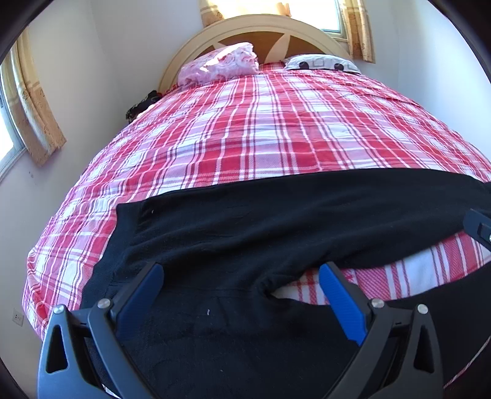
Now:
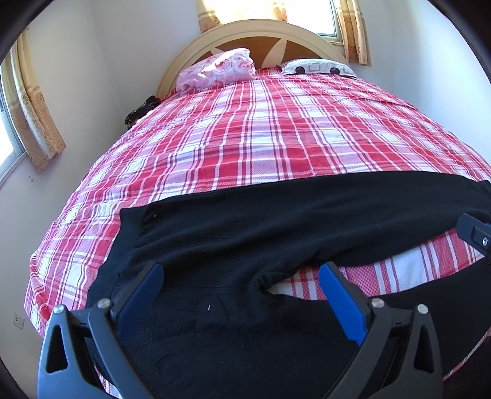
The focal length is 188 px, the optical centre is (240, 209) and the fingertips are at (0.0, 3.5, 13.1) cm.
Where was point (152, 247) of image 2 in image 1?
[149, 245]
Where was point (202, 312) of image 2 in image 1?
[201, 316]
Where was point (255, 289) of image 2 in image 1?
[258, 292]
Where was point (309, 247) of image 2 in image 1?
[316, 248]
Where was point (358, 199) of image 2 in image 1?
[367, 197]
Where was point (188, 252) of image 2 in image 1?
[188, 251]
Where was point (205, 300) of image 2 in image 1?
[205, 304]
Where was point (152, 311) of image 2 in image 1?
[151, 313]
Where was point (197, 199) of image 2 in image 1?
[197, 195]
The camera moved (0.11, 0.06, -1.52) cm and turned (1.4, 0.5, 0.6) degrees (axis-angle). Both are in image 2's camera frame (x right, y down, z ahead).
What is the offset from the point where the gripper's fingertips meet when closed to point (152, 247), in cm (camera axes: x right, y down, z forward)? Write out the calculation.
Match in image 1: (149, 245)
Lens distortion: too large to triangulate
Depth ≈ 21.3 cm
Right of the camera ≈ -11.0 cm
Down from the camera ≈ 4.8 cm
From the fingertips = (right, down, depth) - fingertips = (-11.0, 4.8, 21.3) - (0.0, 3.5, 13.1) = (-11.0, 1.3, 8.2) cm
Between the fingers? no
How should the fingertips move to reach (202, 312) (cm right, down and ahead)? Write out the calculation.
Match in image 1: (201, 316)
Lens distortion: too large to triangulate
Depth ≈ 15.4 cm
Right of the camera ≈ -3.5 cm
Down from the camera ≈ 9.7 cm
From the fingertips = (right, down, depth) - fingertips = (-3.5, 9.7, 15.4) - (0.0, 3.5, 13.1) = (-3.5, 6.2, 2.3) cm
Between the fingers? no
